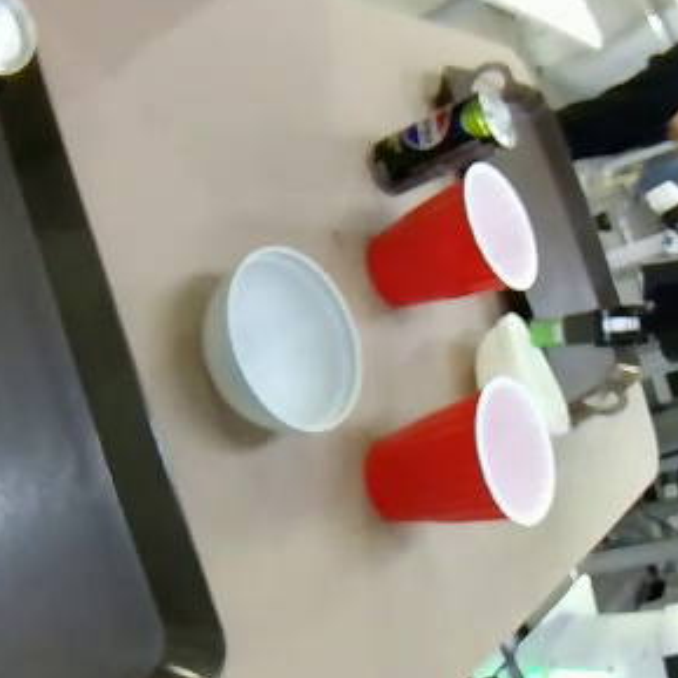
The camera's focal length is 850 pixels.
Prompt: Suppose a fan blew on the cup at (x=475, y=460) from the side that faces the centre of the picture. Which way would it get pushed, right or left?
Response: right

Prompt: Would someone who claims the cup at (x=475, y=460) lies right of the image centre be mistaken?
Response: no

